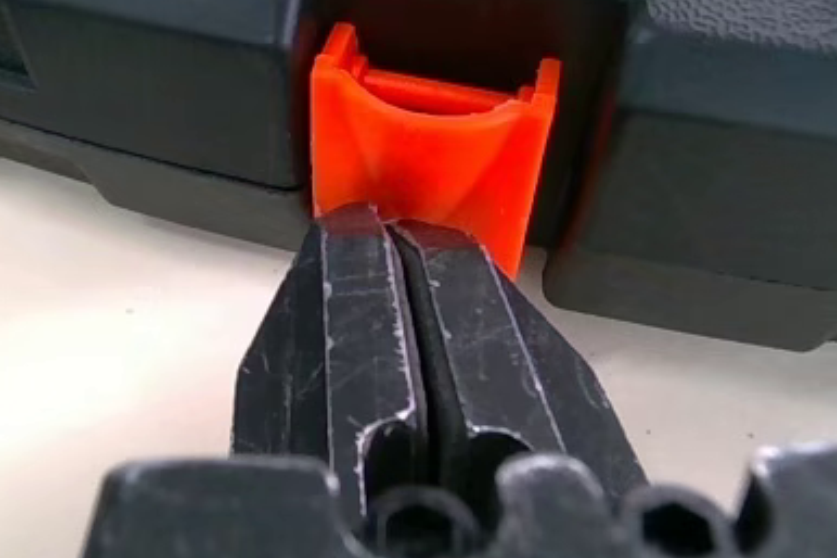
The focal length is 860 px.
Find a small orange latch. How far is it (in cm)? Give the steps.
Location: (434, 142)
Endpoints: (309, 116), (540, 168)
Size in pixels = √((540 - 309)² + (168 - 116)²) = 237 px
Actual size ≈ 2.6 cm
Distance from the camera = focal length × actual size / size in pixels = 860 × 2.6 / 237 = 9.4 cm
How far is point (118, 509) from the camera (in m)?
0.05
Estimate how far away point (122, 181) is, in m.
0.14
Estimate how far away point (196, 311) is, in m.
0.14
